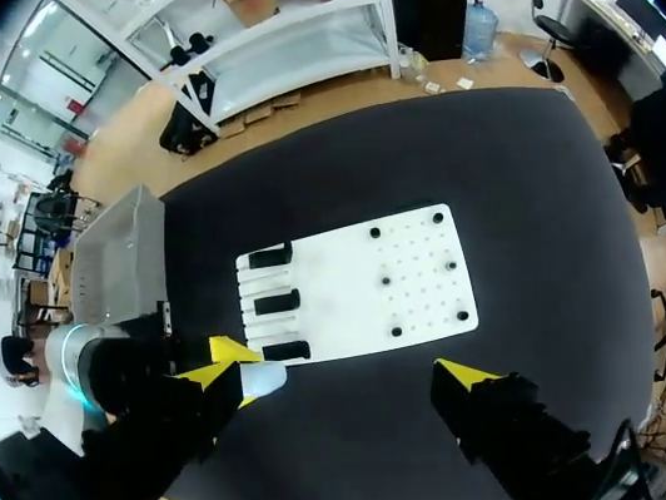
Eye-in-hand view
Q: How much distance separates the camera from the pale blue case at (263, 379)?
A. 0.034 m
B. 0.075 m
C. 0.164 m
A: C
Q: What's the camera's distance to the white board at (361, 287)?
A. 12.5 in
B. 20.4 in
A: A
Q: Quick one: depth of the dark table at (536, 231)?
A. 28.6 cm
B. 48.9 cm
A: A
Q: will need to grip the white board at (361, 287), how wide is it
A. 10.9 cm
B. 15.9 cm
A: B
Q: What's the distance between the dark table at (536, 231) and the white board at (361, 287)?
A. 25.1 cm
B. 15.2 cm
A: A
